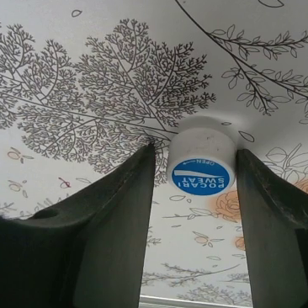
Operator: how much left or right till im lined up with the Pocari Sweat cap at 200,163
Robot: 0.003 m right
